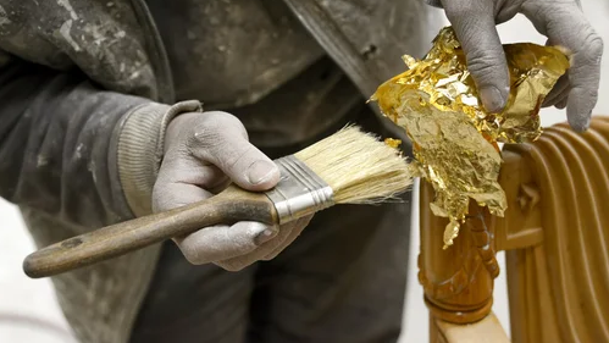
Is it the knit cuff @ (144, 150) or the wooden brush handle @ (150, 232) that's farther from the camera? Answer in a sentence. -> The knit cuff lies farther out.
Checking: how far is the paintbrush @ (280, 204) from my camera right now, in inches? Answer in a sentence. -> I'd say 29.3 inches.
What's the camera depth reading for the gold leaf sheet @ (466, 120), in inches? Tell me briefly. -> Roughly 31.0 inches.
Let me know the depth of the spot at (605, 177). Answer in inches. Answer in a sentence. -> The camera is 34.0 inches from the spot at (605, 177).
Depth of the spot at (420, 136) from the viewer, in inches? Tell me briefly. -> About 31.6 inches from the camera.
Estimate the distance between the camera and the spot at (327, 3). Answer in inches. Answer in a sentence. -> I'd say 36.1 inches.
